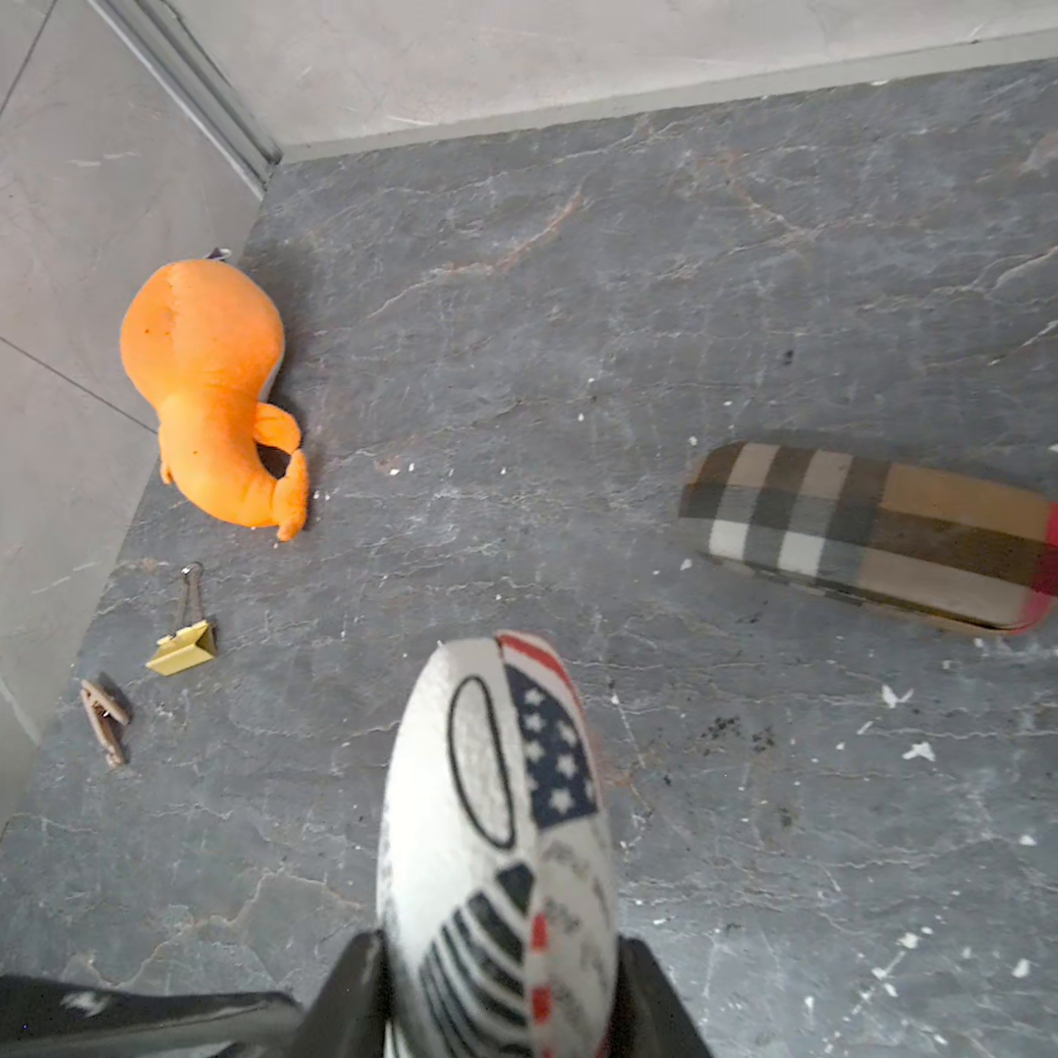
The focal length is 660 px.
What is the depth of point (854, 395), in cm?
34.2
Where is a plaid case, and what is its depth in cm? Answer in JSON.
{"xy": [963, 550], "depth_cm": 27.1}
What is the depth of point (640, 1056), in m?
0.072
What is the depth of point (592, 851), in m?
0.073
